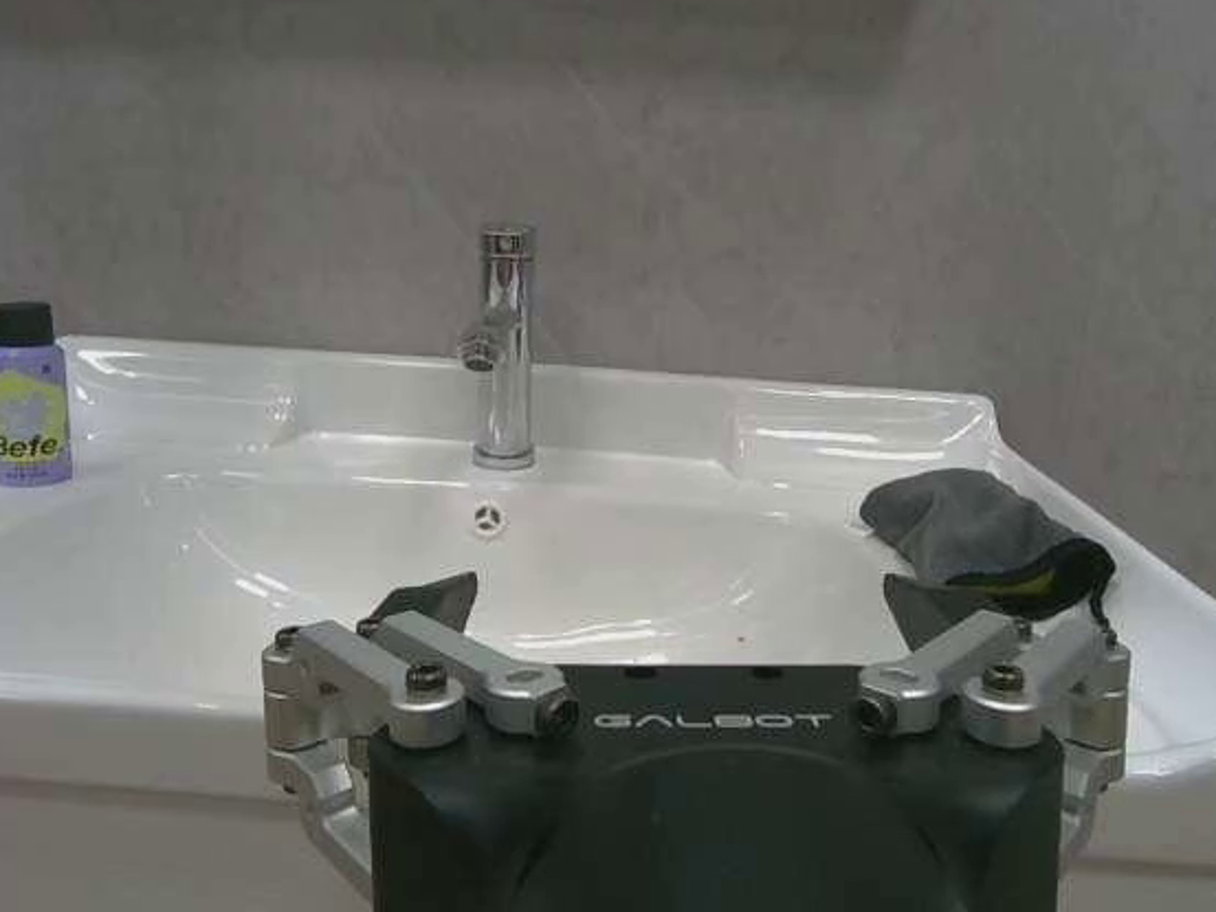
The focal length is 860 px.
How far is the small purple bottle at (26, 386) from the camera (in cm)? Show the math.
Actual span ≈ 12.5 cm
Opposite edges: (21, 302), (33, 486)
Span in the image = sqrt((33 - 21)^2 + (486 - 302)^2) = 184 px
Depth = focal length * actual span / span in the image = 860 * 12.5 / 184 = 58.4 cm
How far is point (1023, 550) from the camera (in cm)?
47.7
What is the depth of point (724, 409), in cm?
72.8
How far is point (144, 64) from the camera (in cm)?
70.5
